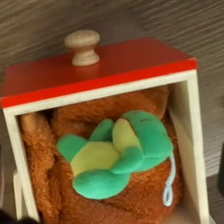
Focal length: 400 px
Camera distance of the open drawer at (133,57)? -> Around 265mm
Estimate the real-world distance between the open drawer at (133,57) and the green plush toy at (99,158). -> Around 72mm
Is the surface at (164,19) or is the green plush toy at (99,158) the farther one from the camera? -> The surface at (164,19)
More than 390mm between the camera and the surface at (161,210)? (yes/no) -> No
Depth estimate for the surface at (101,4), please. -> Around 305mm
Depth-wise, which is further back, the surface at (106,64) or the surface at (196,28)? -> The surface at (196,28)
